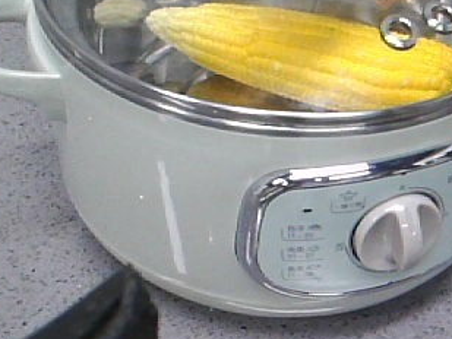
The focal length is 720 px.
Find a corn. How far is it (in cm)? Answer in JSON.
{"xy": [307, 57], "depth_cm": 37.4}
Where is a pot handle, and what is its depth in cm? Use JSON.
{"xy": [41, 86], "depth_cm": 29.6}
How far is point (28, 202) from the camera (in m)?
0.40
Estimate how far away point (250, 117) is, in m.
0.26
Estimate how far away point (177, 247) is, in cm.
30.8
